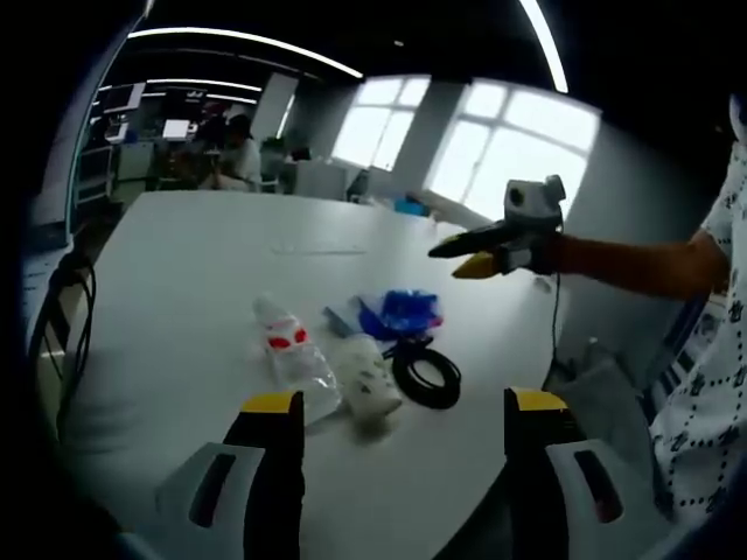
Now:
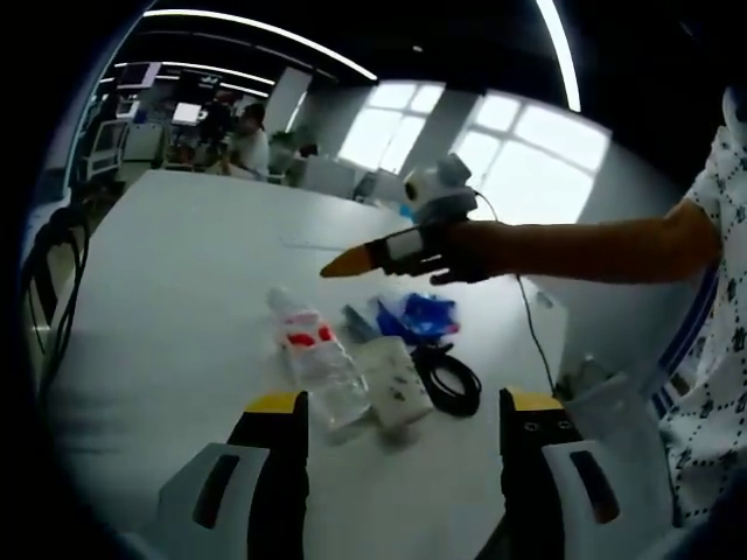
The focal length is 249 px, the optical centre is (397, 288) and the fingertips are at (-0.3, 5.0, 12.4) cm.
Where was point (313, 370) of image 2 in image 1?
[291, 369]
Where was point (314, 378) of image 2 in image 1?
[293, 377]
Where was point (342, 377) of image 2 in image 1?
[316, 374]
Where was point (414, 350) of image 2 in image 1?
[394, 345]
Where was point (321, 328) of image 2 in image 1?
[298, 332]
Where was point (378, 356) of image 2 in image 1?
[348, 354]
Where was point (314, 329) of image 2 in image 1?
[290, 333]
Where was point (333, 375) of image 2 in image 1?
[308, 372]
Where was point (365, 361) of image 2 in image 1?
[337, 358]
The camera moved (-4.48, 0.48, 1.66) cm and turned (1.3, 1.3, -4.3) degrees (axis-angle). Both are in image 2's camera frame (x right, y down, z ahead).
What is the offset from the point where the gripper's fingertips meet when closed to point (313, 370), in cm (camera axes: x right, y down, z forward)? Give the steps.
Same point in image 1: (291, 369)
Lens distortion: too large to triangulate
Depth ≈ 21.3 cm
Right of the camera ≈ -7.8 cm
Down from the camera ≈ 7.6 cm
From the fingertips = (right, down, depth) − fingertips = (-7.8, 7.6, 21.3) − (-0.3, 5.0, 12.4) = (-7.5, 2.6, 8.9) cm
Between the fingers? no
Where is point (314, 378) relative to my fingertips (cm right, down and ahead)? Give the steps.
Same point in image 1: (293, 377)
Lens distortion: too large to triangulate
Depth ≈ 21.4 cm
Right of the camera ≈ -7.8 cm
Down from the camera ≈ 8.5 cm
From the fingertips = (right, down, depth) − fingertips = (-7.8, 8.5, 21.4) − (-0.3, 5.0, 12.4) = (-7.5, 3.5, 9.0) cm
Between the fingers? no
